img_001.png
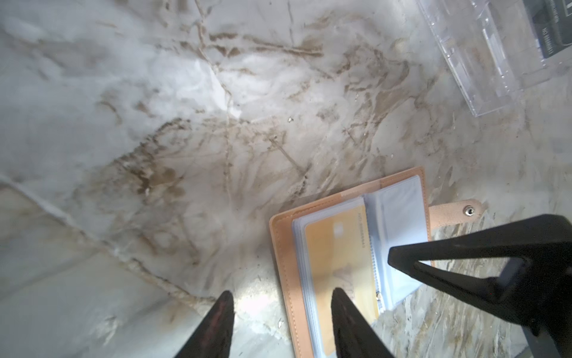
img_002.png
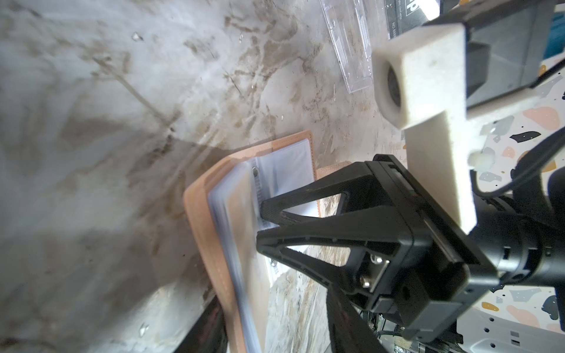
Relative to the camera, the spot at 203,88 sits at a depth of 11.0 centimetres.
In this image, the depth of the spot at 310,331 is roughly 22.1 centimetres.
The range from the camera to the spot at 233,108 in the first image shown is 11.6 centimetres.
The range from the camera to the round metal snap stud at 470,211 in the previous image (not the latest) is 19.3 centimetres.
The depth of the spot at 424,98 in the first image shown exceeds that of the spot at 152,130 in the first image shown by 9.5 centimetres.
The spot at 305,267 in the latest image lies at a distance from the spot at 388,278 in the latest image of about 4.3 centimetres.
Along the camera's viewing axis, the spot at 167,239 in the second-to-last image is 10.2 centimetres out.
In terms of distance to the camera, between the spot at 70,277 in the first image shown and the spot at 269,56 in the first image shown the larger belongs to the spot at 269,56 in the first image shown.
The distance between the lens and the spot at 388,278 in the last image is 10.0 centimetres.
